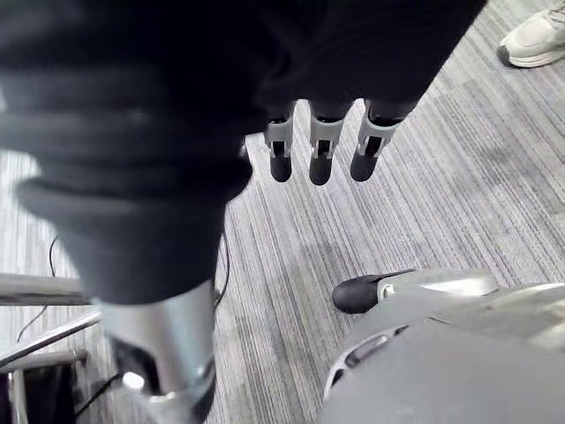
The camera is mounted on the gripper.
Prompt: how far away is the spot at pixel (308, 261) from the spot at pixel (319, 79)
(Unit: centimetres) Roughly is fine.
Response: around 53 cm

Prompt: Compute the depth of the spot at pixel (19, 215) in camera coordinates. (Unit: centimetres) Roughly is fine.
Response: around 93 cm

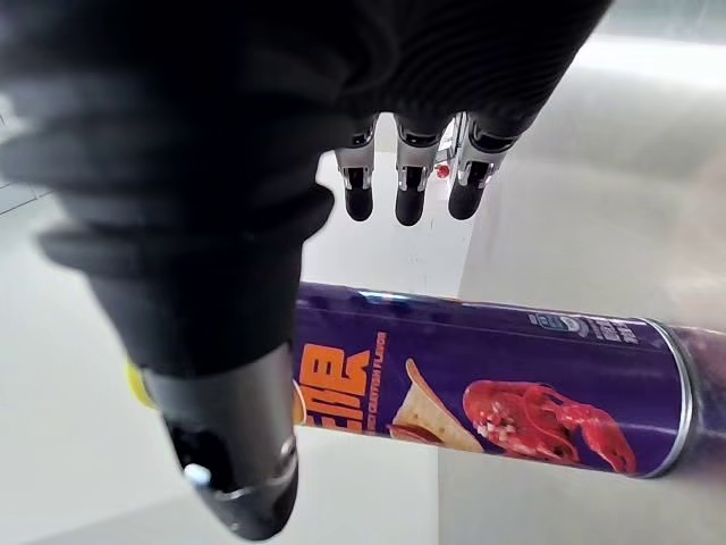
Prompt: how far away is the spot at pixel (604, 344) from the spot at pixel (184, 396)
(Unit: centimetres) Roughly is fine.
Response: around 13 cm

Prompt: Compute the depth of the spot at pixel (556, 511) in camera coordinates. (Unit: centimetres) Roughly is fine.
Response: around 21 cm

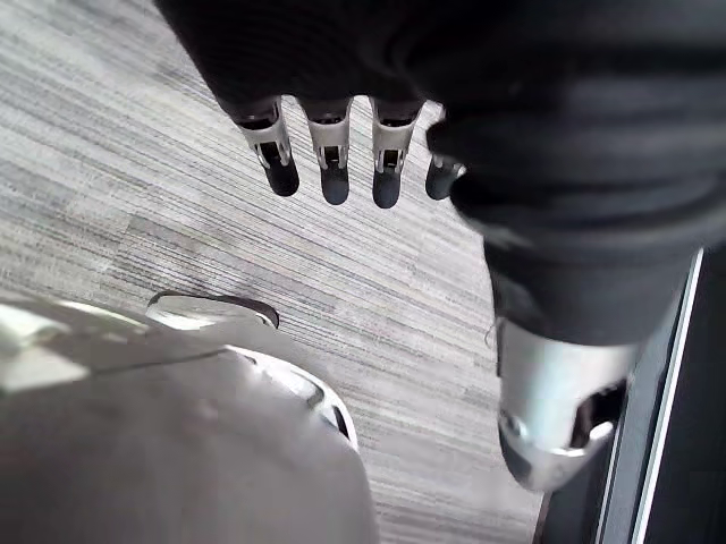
Prompt: how far away is the spot at pixel (114, 255) from the spot at pixel (444, 449)
(Unit: centimetres) Roughly is fine.
Response: around 63 cm

Prompt: Compute the depth of the spot at pixel (693, 494) in camera coordinates. (Unit: centimetres) Roughly is fine.
Response: around 66 cm

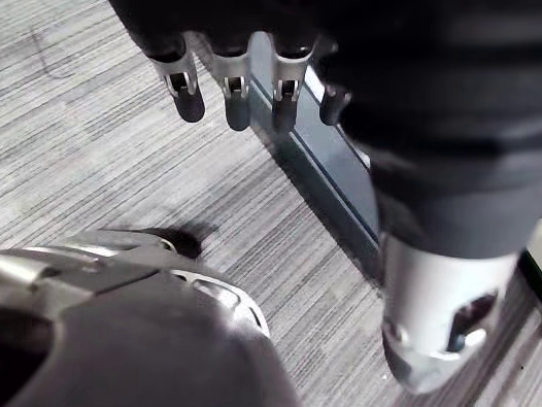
Prompt: how far away is the spot at pixel (528, 139) from the spot at pixel (131, 351)
(Unit: centimetres) Roughly is fine.
Response: around 16 cm

Prompt: Compute the depth of the spot at pixel (528, 139) in camera coordinates. (Unit: centimetres) Roughly is fine.
Response: around 7 cm

